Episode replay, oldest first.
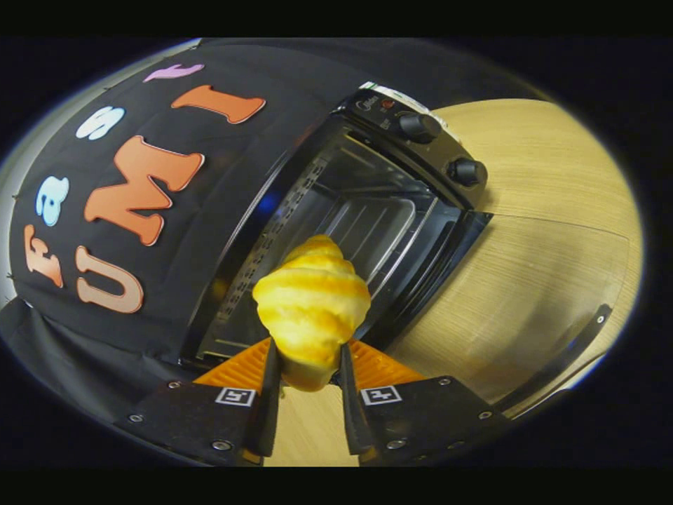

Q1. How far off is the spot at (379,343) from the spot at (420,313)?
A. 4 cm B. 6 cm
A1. B

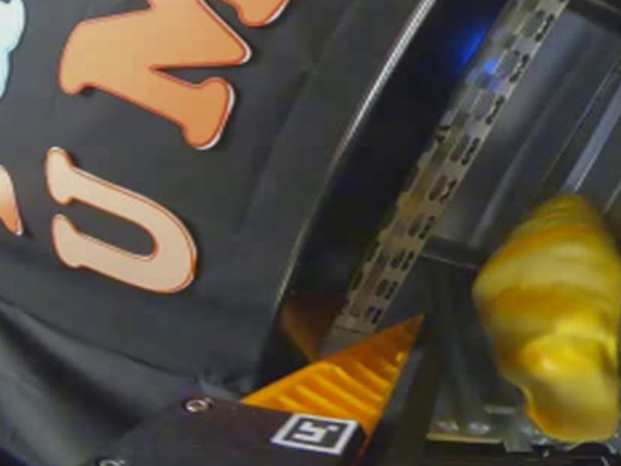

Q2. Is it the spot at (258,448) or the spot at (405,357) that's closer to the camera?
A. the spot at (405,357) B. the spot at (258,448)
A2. B

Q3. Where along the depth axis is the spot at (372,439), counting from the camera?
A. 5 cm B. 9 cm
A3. B

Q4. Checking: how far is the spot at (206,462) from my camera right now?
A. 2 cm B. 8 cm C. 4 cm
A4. B

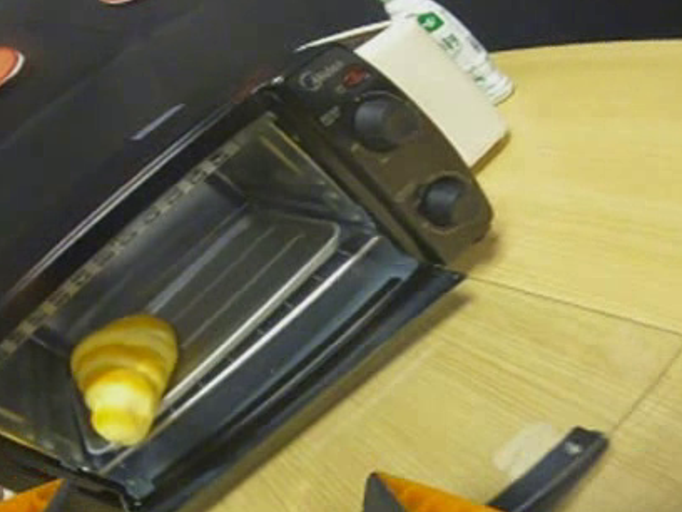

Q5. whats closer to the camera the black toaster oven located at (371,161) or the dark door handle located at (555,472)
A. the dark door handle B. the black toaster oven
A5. A

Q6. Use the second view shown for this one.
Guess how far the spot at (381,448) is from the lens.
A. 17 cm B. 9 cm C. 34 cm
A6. B

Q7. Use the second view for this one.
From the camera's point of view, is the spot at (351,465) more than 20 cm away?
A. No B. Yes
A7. A

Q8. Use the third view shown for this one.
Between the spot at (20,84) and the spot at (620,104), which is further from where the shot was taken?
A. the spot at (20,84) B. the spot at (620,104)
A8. A

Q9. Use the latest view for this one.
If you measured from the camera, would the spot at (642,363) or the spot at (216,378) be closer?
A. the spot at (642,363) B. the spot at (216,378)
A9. A

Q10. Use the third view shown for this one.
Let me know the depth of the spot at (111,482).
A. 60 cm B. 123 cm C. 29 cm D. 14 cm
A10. C

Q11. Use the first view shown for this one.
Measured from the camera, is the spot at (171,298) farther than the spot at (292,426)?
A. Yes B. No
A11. A

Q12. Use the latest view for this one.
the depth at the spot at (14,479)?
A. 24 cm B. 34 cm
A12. A

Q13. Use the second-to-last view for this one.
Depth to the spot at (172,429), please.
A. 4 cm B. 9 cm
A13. B

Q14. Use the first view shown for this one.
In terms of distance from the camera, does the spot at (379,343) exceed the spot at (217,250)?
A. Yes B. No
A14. B

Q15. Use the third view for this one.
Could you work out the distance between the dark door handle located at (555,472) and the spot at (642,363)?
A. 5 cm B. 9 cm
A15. B

